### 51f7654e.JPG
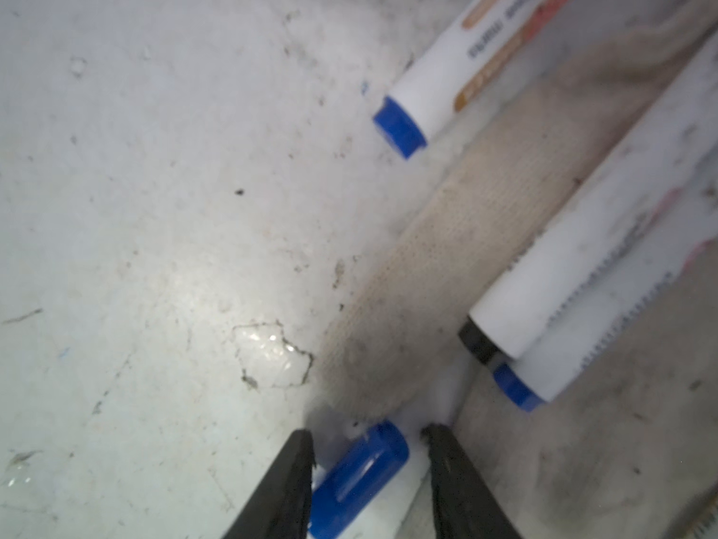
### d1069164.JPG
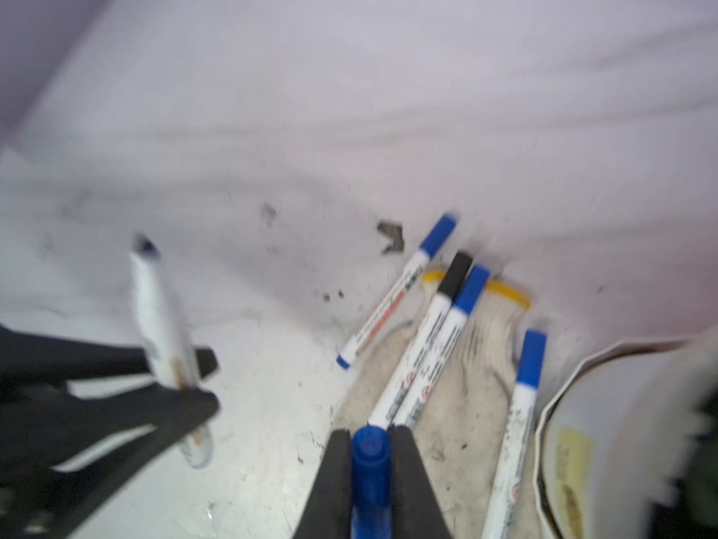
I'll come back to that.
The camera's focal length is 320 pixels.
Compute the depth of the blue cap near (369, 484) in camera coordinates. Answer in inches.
3.3 inches.

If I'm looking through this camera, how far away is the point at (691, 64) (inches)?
9.3 inches.

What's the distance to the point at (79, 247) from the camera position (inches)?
14.1 inches.

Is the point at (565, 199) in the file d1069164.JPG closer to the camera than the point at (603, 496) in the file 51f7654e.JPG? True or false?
False.

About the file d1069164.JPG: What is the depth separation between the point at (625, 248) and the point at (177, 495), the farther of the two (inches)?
1.8 inches.

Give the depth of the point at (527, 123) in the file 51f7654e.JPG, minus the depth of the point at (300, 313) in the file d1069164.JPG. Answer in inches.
-8.1 inches.

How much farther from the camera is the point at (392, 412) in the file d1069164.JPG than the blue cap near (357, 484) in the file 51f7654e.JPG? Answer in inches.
5.2 inches.

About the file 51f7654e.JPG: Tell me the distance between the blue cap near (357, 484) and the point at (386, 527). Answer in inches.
1.0 inches.

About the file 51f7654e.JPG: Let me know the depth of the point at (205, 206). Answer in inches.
3.3 inches.

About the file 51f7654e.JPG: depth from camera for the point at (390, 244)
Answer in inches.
3.3 inches.

